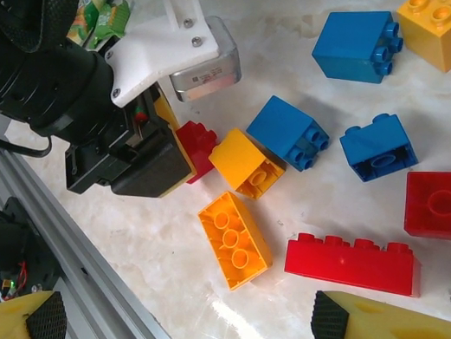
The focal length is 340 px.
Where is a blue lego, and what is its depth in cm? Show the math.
Pixel: (357, 43)
Edges: (315, 47), (402, 47)
Size in the image = 402 - 315 = 87 px
Physical size ≈ 5.2 cm
Depth = focal length × physical size / size in the image = 340 × 5.2 / 87 = 20.3 cm
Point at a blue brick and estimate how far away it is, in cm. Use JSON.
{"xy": [376, 149], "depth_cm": 18.4}
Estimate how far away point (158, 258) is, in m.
0.306
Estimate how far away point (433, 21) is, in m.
0.174
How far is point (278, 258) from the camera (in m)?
0.235
